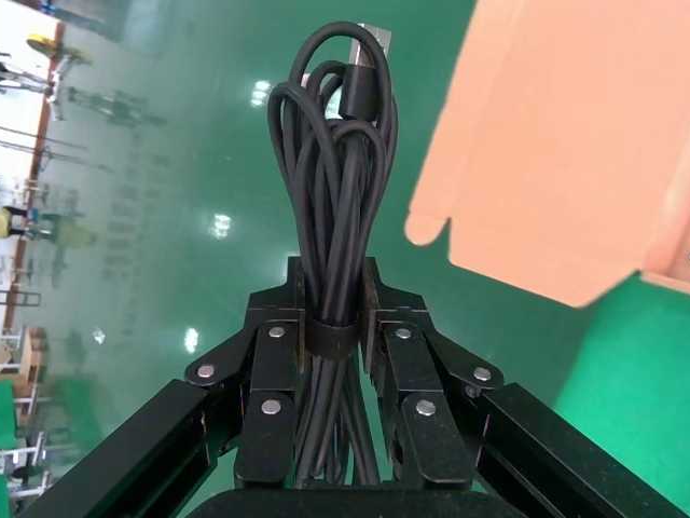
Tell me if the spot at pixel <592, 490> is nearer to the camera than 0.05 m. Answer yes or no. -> No.
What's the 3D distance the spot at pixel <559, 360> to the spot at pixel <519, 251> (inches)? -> 4.2 in.
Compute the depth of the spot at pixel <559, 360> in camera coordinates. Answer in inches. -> 17.5 in.
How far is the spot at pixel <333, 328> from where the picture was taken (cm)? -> 14.7 cm.
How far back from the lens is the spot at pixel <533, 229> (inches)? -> 18.0 in.
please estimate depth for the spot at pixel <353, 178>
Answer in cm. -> 13.6 cm.
